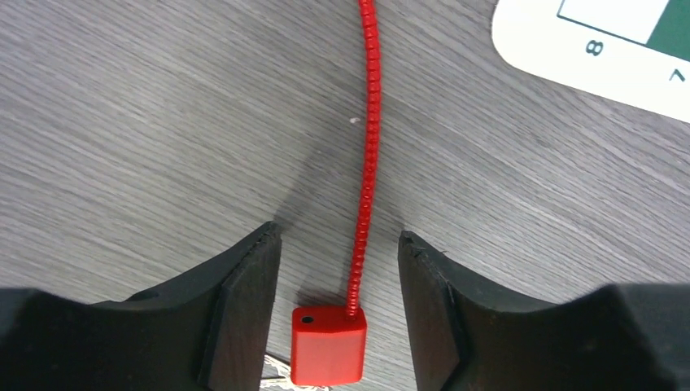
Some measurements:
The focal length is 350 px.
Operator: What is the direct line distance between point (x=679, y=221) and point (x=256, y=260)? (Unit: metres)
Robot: 0.185
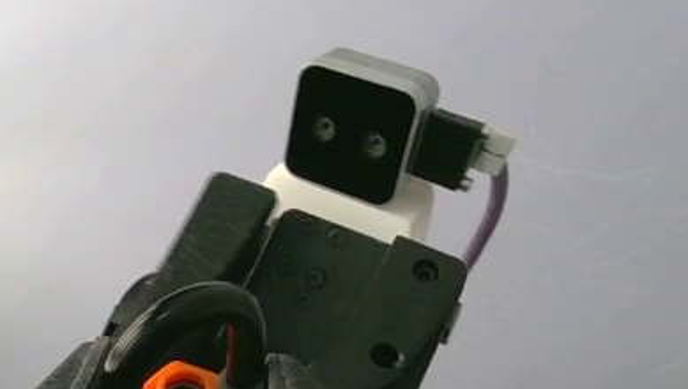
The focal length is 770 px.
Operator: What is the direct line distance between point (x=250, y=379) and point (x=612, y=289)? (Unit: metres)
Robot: 0.567
